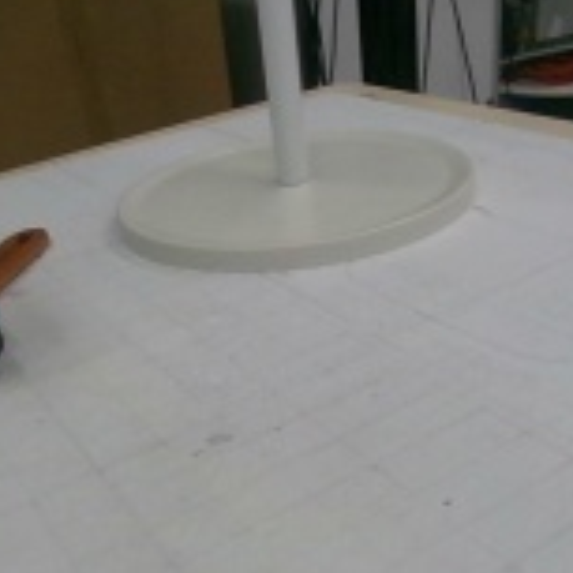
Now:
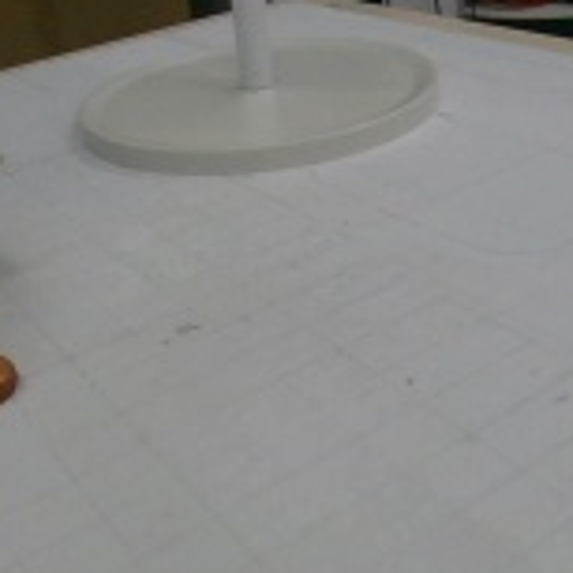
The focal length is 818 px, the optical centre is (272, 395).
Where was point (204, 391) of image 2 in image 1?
[233, 509]
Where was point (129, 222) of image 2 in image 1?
[163, 322]
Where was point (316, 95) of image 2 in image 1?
[351, 191]
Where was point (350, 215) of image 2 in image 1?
[385, 316]
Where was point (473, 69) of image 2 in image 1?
[509, 161]
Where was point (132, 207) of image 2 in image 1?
[167, 306]
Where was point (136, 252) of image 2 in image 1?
[169, 354]
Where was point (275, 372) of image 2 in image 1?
[307, 489]
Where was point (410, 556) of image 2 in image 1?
out of view
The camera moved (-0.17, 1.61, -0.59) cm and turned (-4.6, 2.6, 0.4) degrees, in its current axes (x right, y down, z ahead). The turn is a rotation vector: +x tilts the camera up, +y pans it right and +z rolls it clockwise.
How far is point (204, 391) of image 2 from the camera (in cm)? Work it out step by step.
Same point in image 1: (233, 509)
Lens distortion: small
With the camera's turn undone = (233, 509) rotated by (4.6, -2.6, -0.4) degrees = (197, 443)
Disparity in y = 443 - 391 = 52 px
Pixels from centre = 443 - 395 = 48 px
Depth = (focal length * move down - pixels from centre * move ahead) / disparity = (818 * 1.61 - 48 * (-0.59)) / 52 = (1316.98 - (-28.32)) / 52 = 1345.3 / 52 = 25.9 cm
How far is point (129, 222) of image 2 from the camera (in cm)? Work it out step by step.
Same point in image 1: (163, 322)
Lens distortion: small
With the camera's turn undone = (163, 322) rotated by (4.6, -2.6, -0.4) degrees = (123, 255)
Disparity in y = 255 - 222 = 33 px
Pixels from centre = 255 - 395 = -140 px
Depth = (focal length * move down - pixels from centre * move ahead) / disparity = (818 * 1.61 - (-140) * (-0.59)) / 33 = (1316.98 - 82.6) / 33 = 1234.38 / 33 = 37.4 cm
